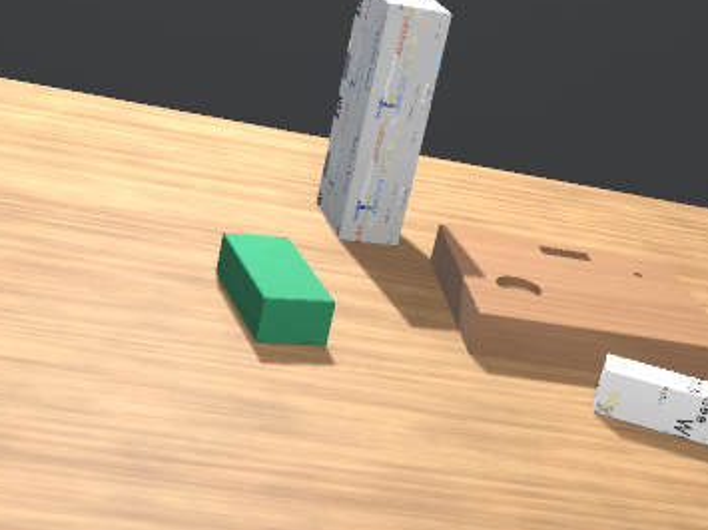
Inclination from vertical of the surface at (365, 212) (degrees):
0
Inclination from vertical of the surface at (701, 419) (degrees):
0
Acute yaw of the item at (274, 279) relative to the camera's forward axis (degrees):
24
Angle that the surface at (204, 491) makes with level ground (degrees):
0
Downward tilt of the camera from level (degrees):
21
